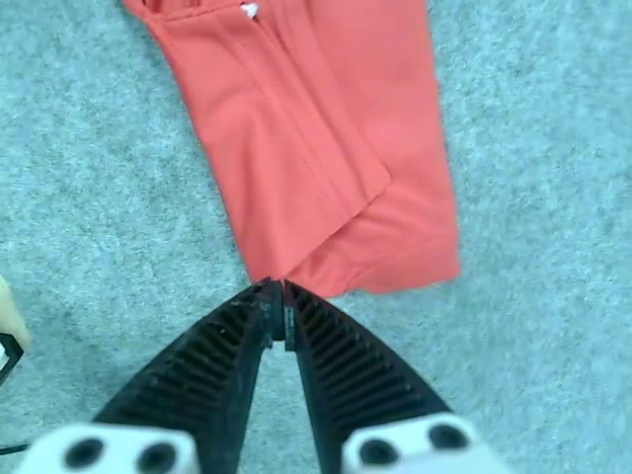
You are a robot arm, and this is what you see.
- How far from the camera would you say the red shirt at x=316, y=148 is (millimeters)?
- Approximately 228 millimeters.
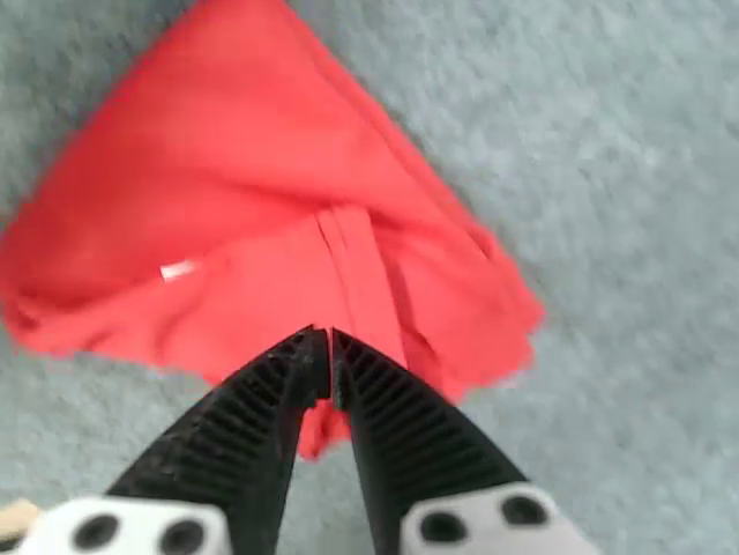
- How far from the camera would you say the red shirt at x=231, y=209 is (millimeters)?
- Approximately 192 millimeters.
